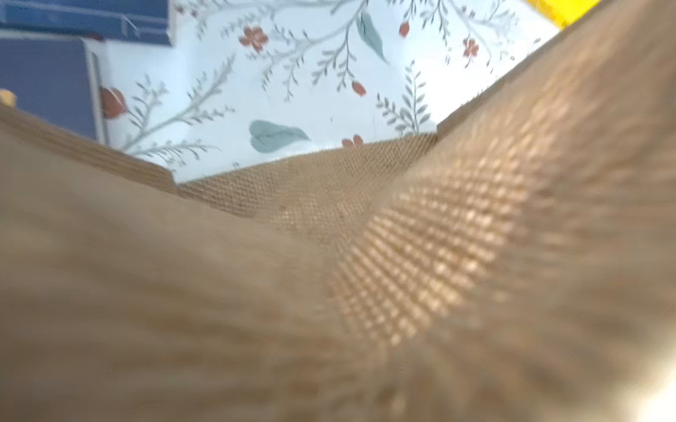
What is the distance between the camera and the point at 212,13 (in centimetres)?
25.0

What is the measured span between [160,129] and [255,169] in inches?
1.99

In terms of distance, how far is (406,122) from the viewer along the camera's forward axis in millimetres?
256

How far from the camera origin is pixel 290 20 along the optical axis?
254 mm

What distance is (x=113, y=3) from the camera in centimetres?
23.4

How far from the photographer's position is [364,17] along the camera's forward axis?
0.848ft

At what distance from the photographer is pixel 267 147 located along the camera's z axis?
0.247 m

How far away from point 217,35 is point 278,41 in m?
0.032

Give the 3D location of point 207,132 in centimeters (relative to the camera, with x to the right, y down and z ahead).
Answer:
(-6.8, -4.0, 24.4)

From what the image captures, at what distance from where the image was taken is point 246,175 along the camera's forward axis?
9.51 inches

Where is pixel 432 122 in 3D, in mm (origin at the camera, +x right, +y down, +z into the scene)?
(63, -55, 257)

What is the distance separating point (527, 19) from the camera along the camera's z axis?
270mm

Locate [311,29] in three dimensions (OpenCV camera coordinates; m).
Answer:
(-0.013, -0.103, 0.255)

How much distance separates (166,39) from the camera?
0.241m

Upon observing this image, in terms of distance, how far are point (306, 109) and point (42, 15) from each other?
4.94 inches
